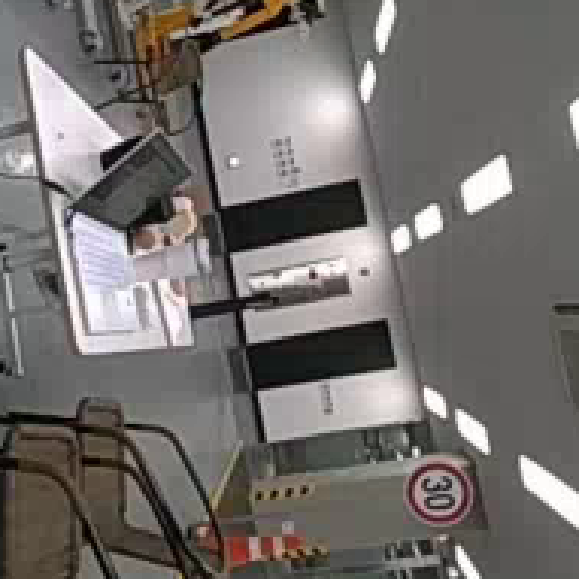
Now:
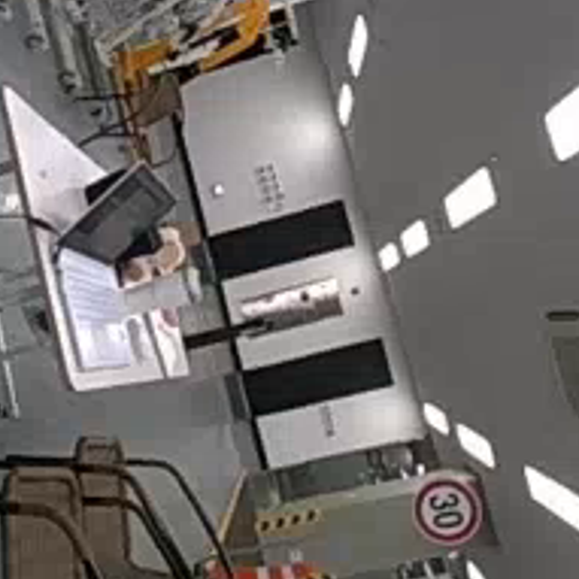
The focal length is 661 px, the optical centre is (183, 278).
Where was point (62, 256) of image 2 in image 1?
[74, 220]
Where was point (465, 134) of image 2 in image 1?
[486, 120]
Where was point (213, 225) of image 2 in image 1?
[226, 197]
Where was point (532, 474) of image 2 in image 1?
[526, 463]
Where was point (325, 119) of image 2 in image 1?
[346, 96]
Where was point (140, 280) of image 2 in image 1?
[151, 248]
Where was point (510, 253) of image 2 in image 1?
[523, 243]
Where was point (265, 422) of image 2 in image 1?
[265, 396]
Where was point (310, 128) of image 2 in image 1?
[331, 104]
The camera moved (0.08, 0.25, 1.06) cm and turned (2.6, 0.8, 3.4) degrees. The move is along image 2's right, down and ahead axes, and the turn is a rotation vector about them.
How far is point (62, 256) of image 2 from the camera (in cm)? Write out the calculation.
In image 1: (74, 220)
Lens distortion: small
With the camera's turn undone = (74, 220) rotated by (-2.6, -0.8, -3.4) degrees = (62, 257)
Disparity in y = 257 - 256 = 1 px, too small to triangulate
Depth ~ 124.3 cm
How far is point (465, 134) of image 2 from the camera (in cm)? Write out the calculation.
In image 1: (486, 120)
Lens distortion: small
With the camera's turn undone = (486, 120) rotated by (-2.6, -0.8, -3.4) degrees = (463, 135)
Disparity in x = 463 - 465 = -2 px, too small to triangulate
Depth ~ 502.8 cm
